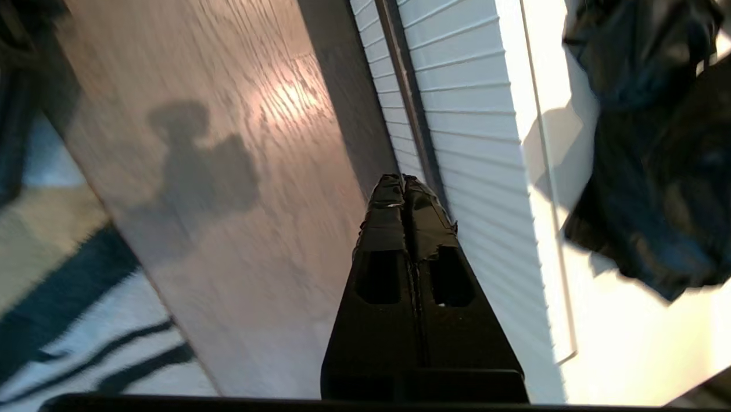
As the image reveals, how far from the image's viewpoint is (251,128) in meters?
0.640

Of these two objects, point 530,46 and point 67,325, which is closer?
point 530,46

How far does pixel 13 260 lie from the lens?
576 mm

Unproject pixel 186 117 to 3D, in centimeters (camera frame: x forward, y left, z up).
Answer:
(61.0, 29.2, 14.3)

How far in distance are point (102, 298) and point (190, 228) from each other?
18.3 centimetres

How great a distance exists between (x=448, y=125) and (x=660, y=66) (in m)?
0.173

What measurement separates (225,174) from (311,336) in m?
0.360

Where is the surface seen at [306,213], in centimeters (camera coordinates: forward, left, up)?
(69.7, 11.0, -1.5)

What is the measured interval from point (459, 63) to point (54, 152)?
23.81 inches

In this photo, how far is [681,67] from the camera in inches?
8.96

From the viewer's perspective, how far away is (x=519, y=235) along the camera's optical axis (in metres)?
0.331

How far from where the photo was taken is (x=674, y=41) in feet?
0.730

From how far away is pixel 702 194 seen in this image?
19.8 cm

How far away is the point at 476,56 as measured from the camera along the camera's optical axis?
28.4cm

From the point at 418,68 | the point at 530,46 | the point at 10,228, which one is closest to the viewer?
the point at 530,46

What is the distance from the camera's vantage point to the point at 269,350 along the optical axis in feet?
2.413

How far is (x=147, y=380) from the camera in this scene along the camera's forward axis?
674mm

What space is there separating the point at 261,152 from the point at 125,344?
0.411 m

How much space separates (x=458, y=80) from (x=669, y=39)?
0.142 meters

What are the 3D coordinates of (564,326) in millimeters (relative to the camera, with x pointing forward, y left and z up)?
(350, -188, -113)

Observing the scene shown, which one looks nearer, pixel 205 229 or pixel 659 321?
pixel 659 321

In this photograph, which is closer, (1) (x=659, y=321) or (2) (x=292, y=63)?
(1) (x=659, y=321)

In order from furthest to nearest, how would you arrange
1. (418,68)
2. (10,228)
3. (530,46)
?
(10,228) > (418,68) > (530,46)
